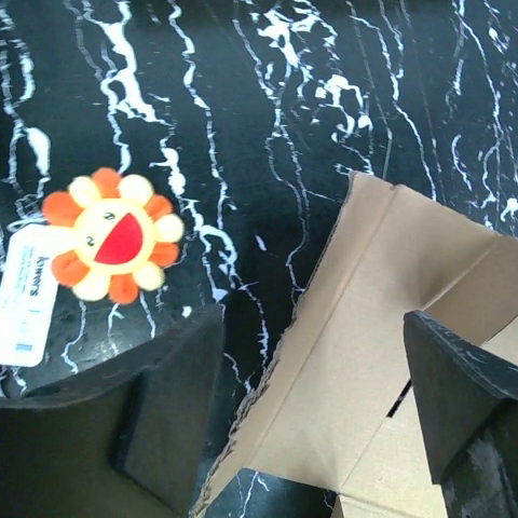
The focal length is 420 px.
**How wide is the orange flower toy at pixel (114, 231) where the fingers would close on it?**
about 6.8 cm

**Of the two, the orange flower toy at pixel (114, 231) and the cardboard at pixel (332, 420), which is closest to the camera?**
the orange flower toy

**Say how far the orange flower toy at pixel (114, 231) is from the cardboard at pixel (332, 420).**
about 16.4 cm

